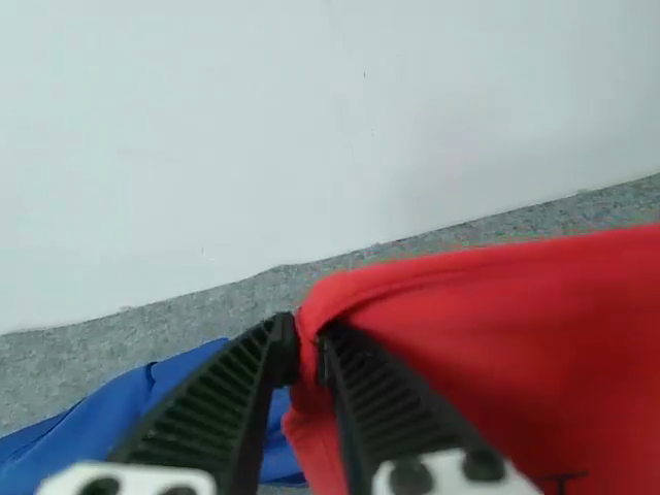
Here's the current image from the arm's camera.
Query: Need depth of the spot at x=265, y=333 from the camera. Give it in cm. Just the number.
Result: 12
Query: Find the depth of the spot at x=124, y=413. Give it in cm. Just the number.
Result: 36
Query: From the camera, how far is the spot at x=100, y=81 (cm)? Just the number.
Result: 37
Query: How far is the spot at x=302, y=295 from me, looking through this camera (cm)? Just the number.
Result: 47
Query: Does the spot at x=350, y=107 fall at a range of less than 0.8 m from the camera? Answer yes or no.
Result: yes
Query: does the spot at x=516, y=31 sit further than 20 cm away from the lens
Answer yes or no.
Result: yes
